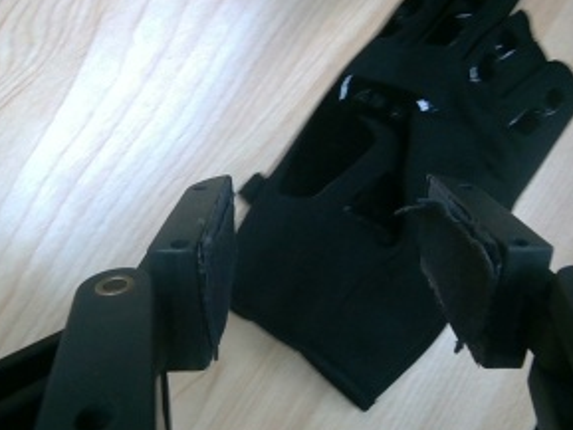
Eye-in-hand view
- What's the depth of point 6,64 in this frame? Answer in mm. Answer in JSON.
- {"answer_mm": 186}
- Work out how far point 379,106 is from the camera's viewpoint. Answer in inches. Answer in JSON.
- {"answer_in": 7.4}
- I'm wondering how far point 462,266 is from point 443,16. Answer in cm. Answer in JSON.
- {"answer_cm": 15.2}
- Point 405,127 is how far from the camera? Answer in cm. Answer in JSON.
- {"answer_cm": 18.3}
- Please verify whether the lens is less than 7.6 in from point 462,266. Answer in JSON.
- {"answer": true}
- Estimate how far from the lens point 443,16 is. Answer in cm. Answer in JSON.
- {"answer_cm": 19.5}
